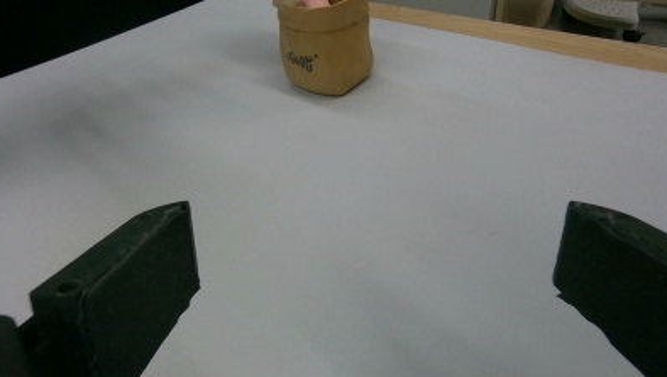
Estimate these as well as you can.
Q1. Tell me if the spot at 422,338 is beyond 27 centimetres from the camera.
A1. No.

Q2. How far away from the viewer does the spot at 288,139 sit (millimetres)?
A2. 288

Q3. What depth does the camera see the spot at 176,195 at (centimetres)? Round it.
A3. 26

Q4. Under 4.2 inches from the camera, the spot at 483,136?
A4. No.

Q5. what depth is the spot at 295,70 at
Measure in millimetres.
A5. 322

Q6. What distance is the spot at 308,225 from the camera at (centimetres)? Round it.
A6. 22

